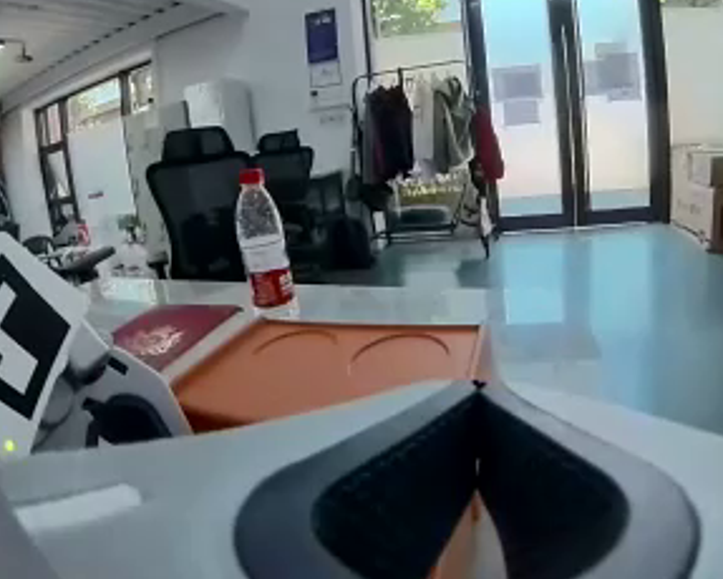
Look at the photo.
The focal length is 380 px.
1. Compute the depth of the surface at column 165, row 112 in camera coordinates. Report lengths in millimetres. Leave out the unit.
3274
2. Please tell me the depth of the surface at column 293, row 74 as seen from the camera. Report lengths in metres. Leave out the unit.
3.058
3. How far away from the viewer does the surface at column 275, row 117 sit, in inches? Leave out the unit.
128.8
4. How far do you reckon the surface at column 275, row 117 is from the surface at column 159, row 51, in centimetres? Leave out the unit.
170.8
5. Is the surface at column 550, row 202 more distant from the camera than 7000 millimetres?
No
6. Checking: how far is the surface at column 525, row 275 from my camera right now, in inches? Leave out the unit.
90.3
